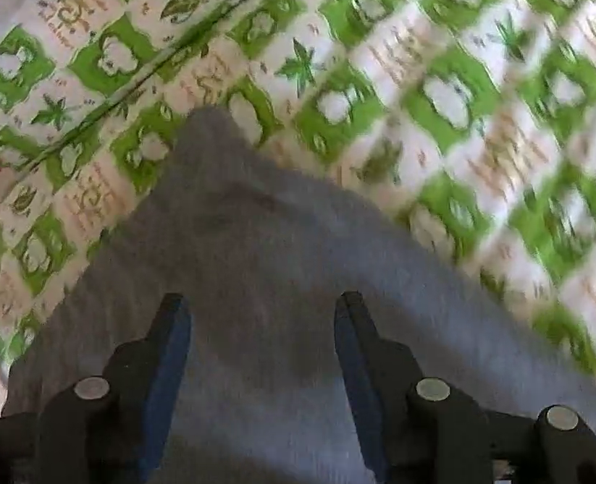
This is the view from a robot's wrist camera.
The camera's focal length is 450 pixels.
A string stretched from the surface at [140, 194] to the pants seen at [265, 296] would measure 11 cm.
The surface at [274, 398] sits 16 cm from the camera.
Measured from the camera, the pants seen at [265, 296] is 17 cm away.
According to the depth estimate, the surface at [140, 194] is 23 cm from the camera.
